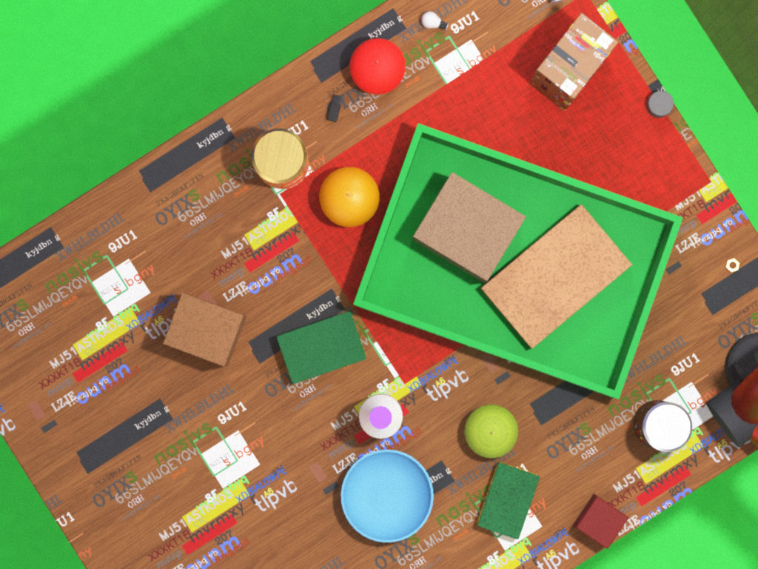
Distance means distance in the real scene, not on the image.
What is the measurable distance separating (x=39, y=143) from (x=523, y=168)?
42.94 inches

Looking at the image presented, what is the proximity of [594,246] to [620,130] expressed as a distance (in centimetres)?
17.2

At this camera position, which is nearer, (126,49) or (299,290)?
(299,290)

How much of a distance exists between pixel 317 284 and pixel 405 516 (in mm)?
342

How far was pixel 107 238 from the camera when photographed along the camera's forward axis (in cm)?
300.8

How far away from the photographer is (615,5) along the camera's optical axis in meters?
3.706

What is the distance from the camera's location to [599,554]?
3.678m

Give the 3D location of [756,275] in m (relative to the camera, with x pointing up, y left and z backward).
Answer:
(0.013, -0.523, -3.004)

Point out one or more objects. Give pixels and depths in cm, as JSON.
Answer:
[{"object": "box", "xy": [204, 330], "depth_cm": 292.8}]

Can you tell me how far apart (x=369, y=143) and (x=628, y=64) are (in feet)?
1.230

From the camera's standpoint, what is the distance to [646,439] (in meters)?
2.880

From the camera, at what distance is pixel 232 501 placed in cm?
299.7

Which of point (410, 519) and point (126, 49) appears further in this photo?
point (126, 49)

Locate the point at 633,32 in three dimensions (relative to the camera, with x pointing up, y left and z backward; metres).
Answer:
(0.430, -0.434, -3.704)

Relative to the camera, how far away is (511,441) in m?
2.942

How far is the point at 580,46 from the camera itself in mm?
2861

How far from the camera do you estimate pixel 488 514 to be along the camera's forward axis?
9.731ft
